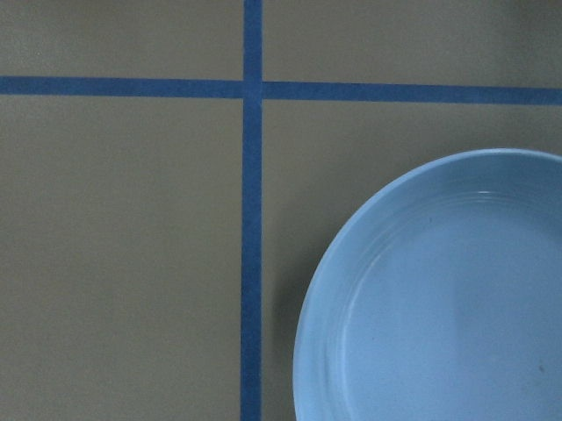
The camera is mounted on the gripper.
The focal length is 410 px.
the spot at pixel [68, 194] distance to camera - 20.5 cm
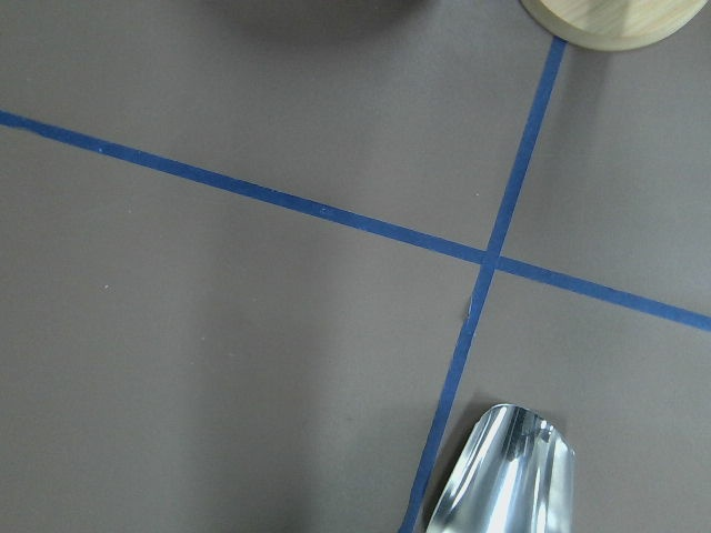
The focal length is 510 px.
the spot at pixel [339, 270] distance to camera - 37.2 cm
